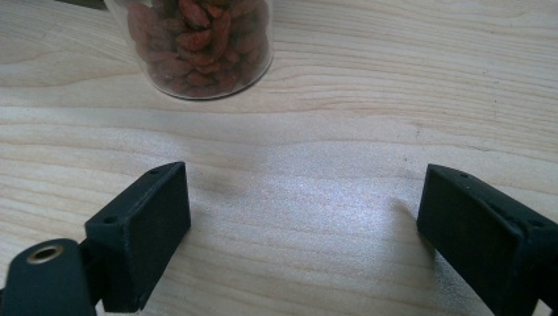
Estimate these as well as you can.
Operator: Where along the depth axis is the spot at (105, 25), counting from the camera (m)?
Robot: 0.151 meters
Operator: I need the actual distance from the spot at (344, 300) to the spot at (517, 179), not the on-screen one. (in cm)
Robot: 8.3 centimeters
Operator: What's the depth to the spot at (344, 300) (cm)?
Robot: 8.9 centimeters
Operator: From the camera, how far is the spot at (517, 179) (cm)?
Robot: 11.0 centimeters
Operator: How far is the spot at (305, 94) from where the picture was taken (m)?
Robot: 0.129 meters
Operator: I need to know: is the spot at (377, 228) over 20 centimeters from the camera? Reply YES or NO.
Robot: NO
